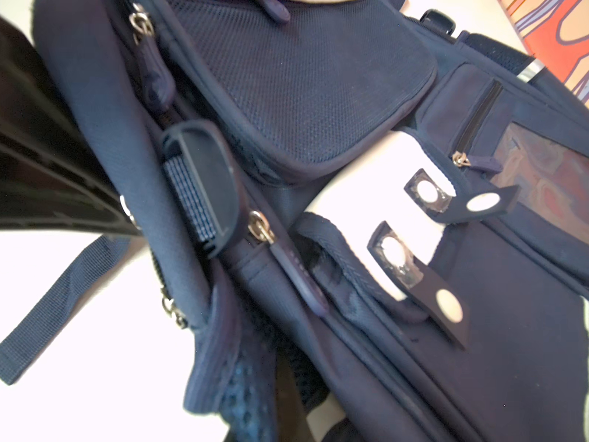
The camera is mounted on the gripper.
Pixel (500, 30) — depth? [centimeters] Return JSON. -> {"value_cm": 39.2}
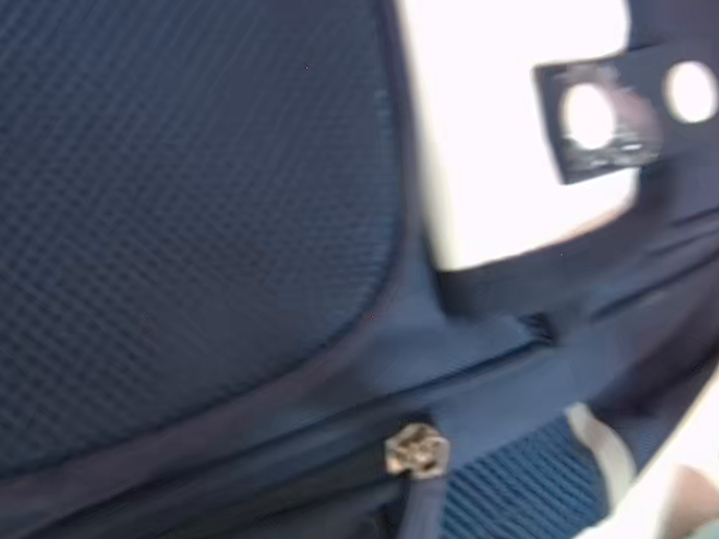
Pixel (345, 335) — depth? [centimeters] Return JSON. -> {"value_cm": 10.1}
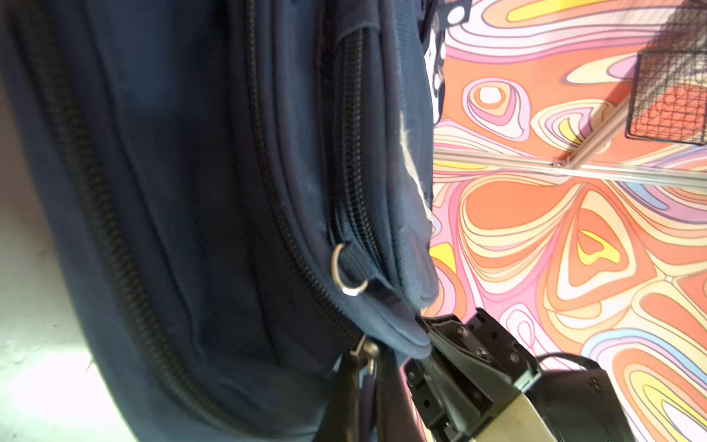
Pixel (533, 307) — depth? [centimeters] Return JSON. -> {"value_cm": 70.7}
